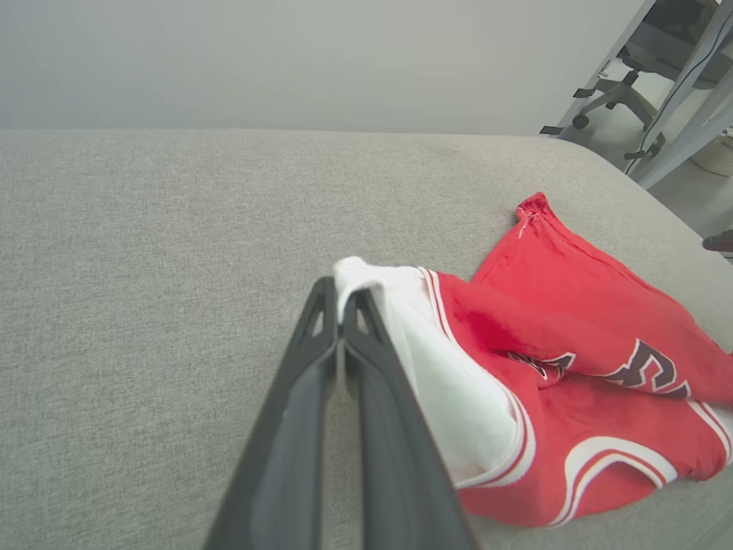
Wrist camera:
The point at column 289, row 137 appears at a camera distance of 39.9cm.
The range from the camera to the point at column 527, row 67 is 67.3cm.
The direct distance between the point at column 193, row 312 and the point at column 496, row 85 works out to 67.9cm.
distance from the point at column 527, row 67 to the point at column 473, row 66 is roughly 11.6cm
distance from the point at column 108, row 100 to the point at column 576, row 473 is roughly 65.0cm
